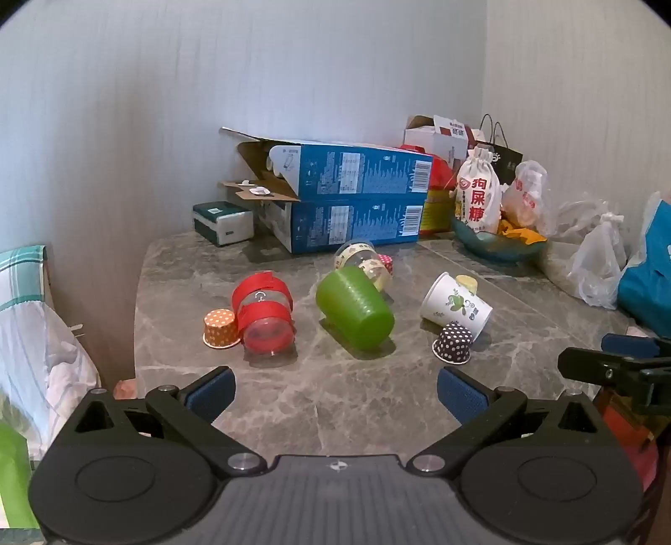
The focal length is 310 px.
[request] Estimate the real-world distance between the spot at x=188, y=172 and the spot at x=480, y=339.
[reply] 64.4 cm
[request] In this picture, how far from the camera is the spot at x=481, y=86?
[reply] 86.5 cm
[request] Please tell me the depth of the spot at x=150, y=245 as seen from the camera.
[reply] 57.7 cm
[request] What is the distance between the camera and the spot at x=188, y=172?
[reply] 59.5 cm
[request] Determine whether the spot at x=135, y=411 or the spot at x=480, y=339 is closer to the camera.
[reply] the spot at x=135, y=411
